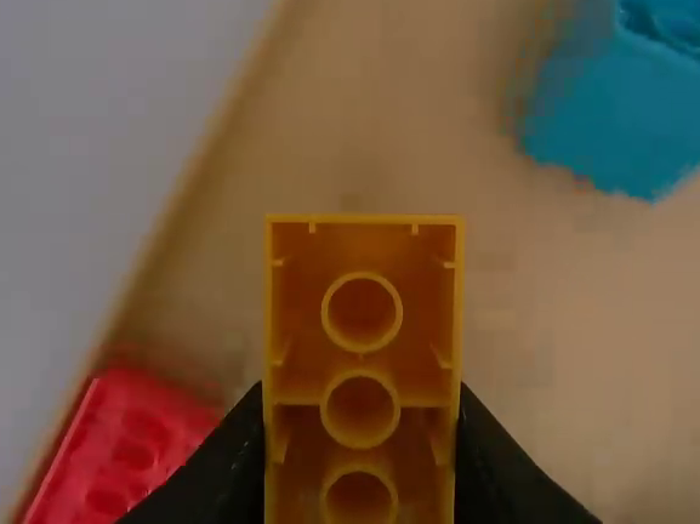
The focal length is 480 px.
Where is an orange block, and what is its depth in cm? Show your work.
Pixel: (360, 383)
Opposite edges: (266, 368), (460, 371)
Span in pixels = √((460 − 266)² + (371 − 368)²) = 194 px
Physical span ≈ 3.1 cm
Depth = focal length × physical span ÷ span in pixels = 480 × 3.1 ÷ 194 = 7.7 cm
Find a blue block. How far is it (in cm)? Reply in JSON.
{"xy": [627, 106], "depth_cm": 9.2}
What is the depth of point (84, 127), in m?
0.121
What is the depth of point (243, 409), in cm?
7.8
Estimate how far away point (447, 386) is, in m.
0.076
